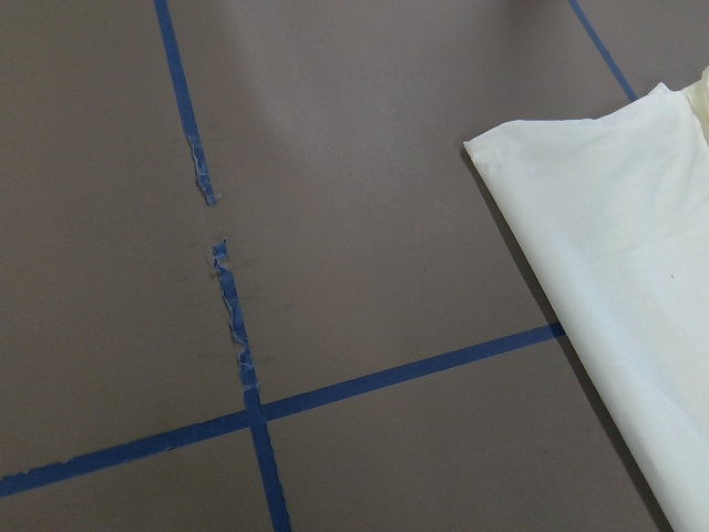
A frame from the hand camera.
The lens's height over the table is 312 mm.
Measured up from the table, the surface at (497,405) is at 0 mm.
